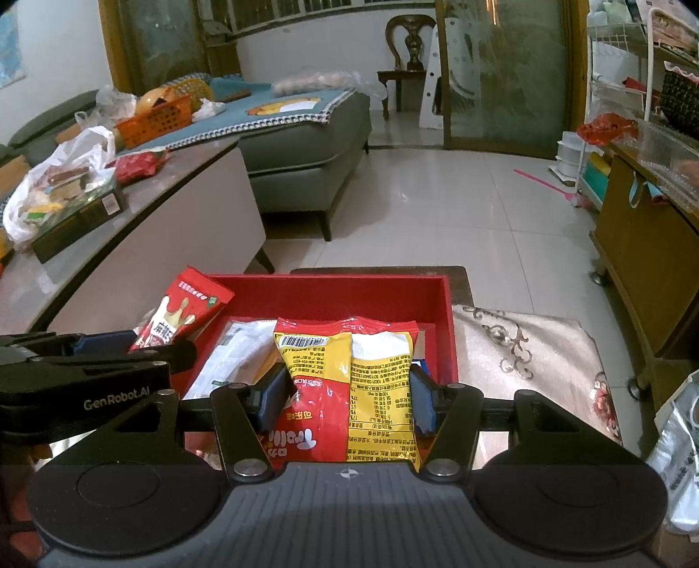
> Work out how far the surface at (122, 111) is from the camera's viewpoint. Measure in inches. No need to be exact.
33
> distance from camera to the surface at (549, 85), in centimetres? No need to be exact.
118
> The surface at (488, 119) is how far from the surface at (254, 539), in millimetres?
1888
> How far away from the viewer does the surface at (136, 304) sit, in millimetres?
441
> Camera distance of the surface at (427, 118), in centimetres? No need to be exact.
191
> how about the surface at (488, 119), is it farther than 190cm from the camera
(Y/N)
N
